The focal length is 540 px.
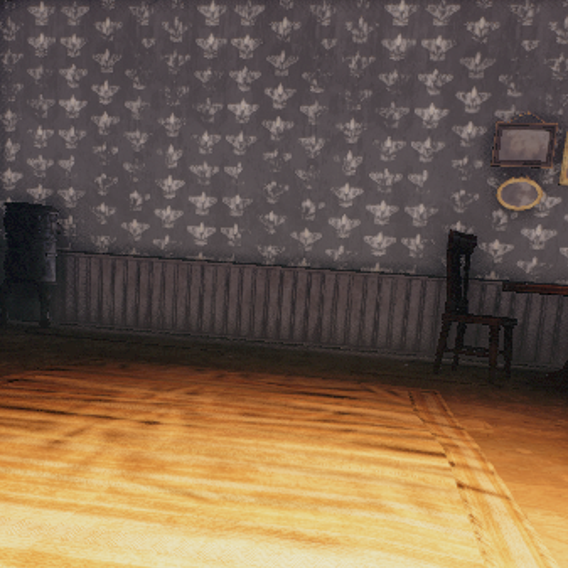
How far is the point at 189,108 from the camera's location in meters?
6.28

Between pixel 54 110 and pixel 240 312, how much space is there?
318 centimetres

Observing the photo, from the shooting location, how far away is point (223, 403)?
9.15 feet

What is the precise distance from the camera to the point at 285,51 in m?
6.13

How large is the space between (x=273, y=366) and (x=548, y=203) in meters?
3.44

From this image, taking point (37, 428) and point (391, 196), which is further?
point (391, 196)

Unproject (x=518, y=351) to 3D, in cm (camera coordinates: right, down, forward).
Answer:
(248, 75, 571)

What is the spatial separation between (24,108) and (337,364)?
4.81m

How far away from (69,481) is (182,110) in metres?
5.32

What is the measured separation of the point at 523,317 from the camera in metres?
5.71

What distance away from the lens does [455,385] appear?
4138mm

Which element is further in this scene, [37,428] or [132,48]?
[132,48]

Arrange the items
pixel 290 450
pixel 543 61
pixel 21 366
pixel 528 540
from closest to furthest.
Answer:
pixel 528 540 → pixel 290 450 → pixel 21 366 → pixel 543 61

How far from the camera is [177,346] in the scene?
5102 mm

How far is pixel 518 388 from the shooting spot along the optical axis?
4.17 meters

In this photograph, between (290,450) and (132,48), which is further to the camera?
(132,48)

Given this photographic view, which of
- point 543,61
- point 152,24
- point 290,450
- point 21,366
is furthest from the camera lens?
point 152,24

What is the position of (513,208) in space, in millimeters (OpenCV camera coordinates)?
(2356, -738, 5744)

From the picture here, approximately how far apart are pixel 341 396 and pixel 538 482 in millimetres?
1290

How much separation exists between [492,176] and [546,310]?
1509 mm

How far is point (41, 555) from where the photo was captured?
117 cm

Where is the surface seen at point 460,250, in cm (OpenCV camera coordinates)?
(154, -26, 481)

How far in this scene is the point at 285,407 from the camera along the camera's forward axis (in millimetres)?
2807
